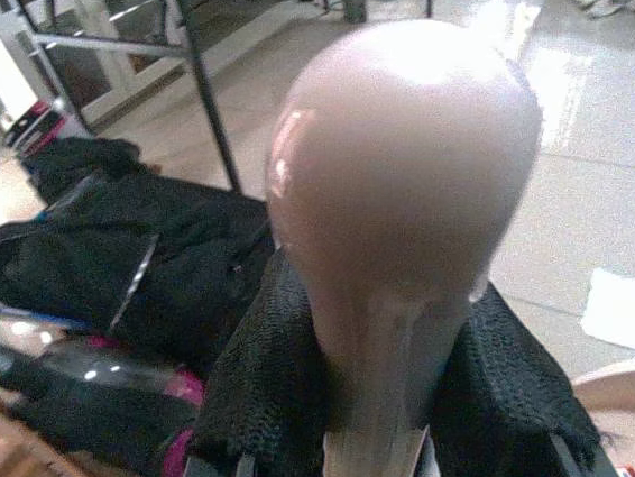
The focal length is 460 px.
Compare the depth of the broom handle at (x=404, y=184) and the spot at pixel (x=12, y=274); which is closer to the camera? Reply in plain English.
Of the broom handle at (x=404, y=184) and the spot at pixel (x=12, y=274), nearest the camera position is the broom handle at (x=404, y=184).
